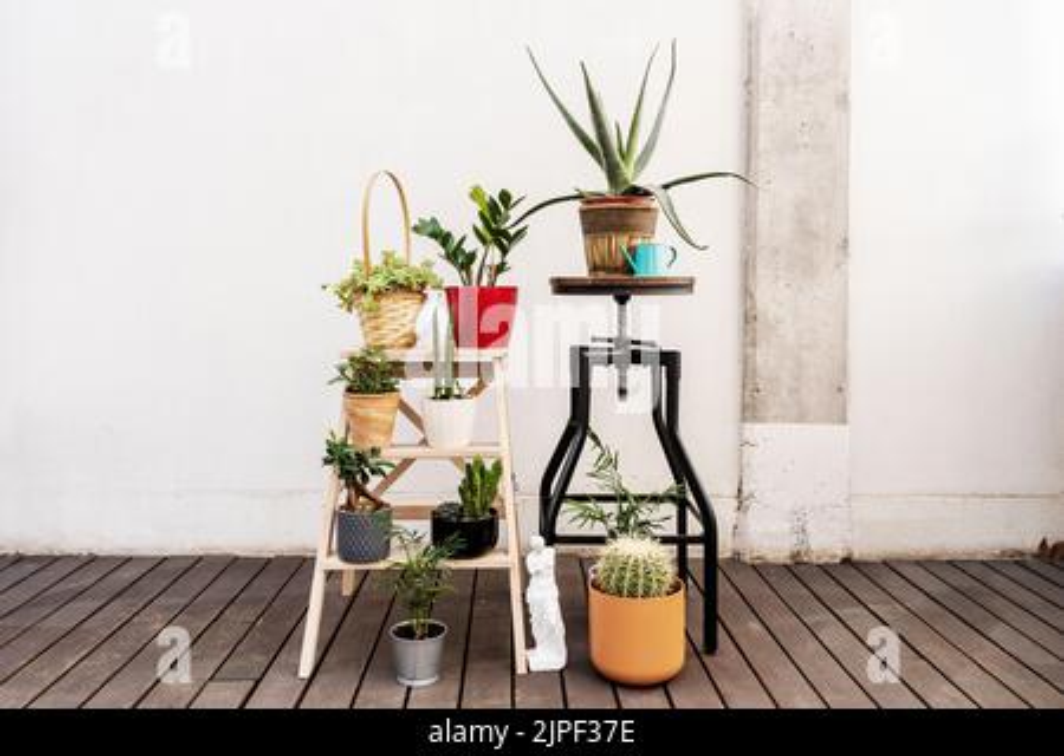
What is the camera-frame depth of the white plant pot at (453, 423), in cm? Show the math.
Edges: (423, 423), (475, 423)
True size across the line of sight ≈ 13.3 cm
Size in pixels = 475 - 423 = 52 px
Focal length ≈ 930 px
Distance from the camera = focal length · true size / size in pixels = 930 · 13.3 / 52 = 237.9 cm
